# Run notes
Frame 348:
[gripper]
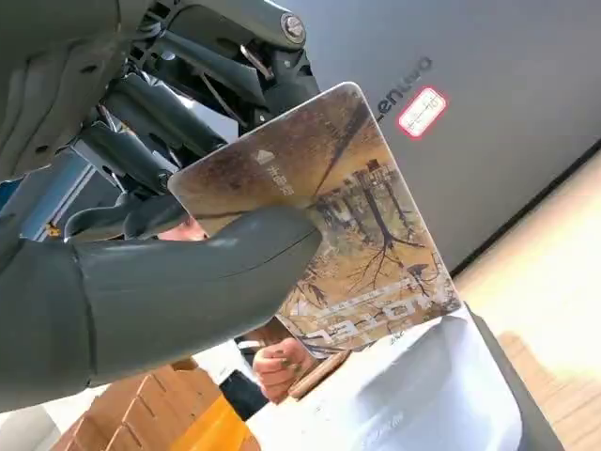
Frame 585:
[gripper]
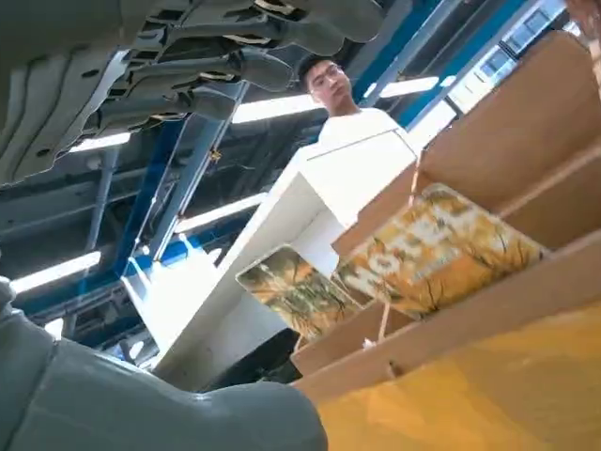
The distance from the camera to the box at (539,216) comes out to 136mm.
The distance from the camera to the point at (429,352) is 153mm.
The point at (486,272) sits 129mm from the camera.
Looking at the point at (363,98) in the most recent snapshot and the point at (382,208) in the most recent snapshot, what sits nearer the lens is the point at (382,208) in the most recent snapshot.
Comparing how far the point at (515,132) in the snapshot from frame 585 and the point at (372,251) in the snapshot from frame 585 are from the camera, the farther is the point at (515,132) in the snapshot from frame 585.
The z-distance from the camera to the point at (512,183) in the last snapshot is 231mm.
